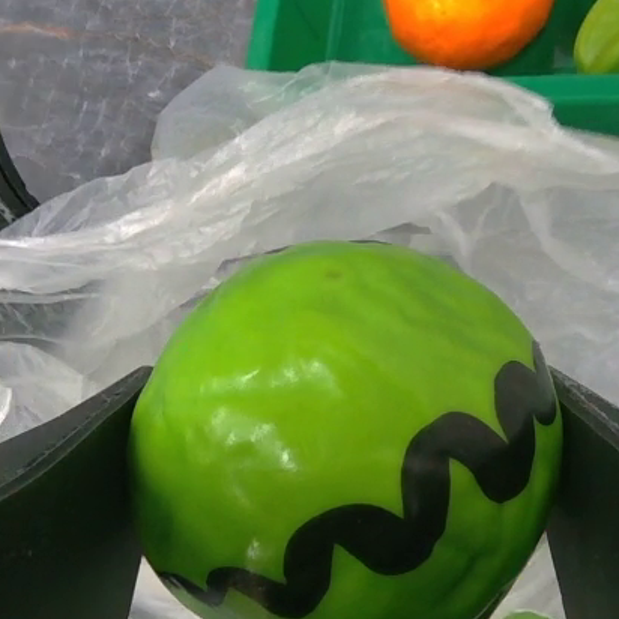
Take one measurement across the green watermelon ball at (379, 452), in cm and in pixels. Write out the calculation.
Physical size ≈ 7.2 cm
Endpoints: (131, 452), (559, 452)
Size in pixels = 559 - 131 = 428 px
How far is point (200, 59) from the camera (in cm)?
36.8
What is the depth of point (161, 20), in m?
0.381
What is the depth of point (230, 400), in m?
0.098
